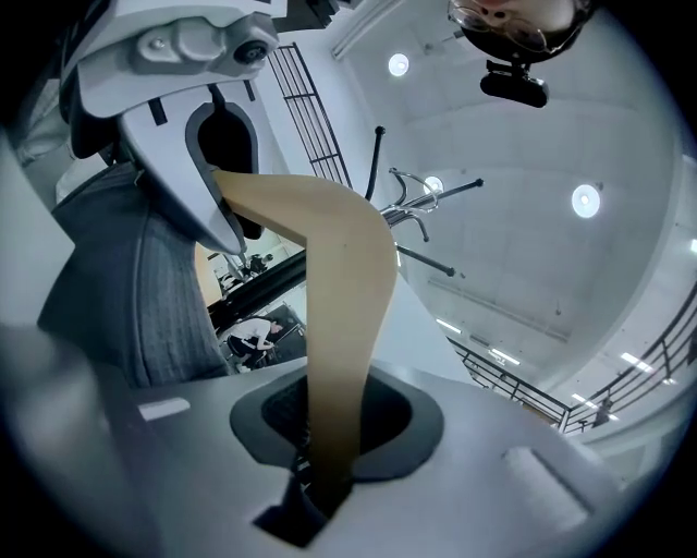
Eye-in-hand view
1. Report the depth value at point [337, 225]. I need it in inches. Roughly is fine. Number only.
4
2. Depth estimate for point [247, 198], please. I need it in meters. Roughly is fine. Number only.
0.08
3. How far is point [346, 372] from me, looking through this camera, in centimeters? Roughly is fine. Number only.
7
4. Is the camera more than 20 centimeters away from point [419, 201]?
Yes
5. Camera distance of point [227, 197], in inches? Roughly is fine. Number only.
3
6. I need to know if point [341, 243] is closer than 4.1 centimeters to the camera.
No
